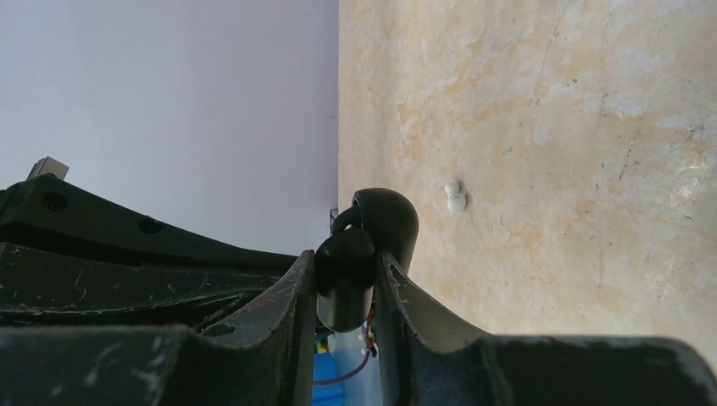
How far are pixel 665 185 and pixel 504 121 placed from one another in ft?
0.386

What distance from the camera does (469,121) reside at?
11.95 inches

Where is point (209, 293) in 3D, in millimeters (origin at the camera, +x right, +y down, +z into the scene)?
(-60, 35, 147)

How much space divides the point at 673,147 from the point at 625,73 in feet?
0.142

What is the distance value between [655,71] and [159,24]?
29.21 inches

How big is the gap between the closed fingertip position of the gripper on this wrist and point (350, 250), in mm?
21

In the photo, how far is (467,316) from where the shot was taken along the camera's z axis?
327mm

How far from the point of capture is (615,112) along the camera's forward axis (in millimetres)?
181

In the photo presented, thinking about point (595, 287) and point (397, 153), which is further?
point (397, 153)

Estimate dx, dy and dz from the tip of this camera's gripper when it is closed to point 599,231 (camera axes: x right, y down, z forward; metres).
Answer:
(0.134, -0.007, 0.046)

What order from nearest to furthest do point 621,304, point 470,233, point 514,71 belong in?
1. point 621,304
2. point 514,71
3. point 470,233

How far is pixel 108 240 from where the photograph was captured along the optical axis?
0.457 feet

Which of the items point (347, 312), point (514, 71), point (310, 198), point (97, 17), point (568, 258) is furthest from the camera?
point (310, 198)

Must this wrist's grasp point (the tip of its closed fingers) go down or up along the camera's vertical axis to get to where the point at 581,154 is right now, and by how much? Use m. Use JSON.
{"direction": "up", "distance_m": 0.049}

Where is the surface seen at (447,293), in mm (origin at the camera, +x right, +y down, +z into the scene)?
(88, 86, 360)

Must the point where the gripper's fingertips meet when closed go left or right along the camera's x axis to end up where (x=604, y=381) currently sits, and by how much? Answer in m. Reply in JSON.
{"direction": "right", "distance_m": 0.025}

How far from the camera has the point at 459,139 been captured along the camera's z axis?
32.1 cm

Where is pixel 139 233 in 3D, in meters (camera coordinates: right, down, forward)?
(-0.089, 0.012, 0.148)

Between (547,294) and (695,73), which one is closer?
(695,73)

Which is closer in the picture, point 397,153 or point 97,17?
point 397,153

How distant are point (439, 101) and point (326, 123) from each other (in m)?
0.469

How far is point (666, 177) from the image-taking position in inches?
6.34

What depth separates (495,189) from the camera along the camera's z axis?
276 mm

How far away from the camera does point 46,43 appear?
2.017 feet

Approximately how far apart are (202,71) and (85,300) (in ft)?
2.184

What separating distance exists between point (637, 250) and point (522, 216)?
8.0 centimetres

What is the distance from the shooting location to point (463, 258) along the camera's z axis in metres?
0.326
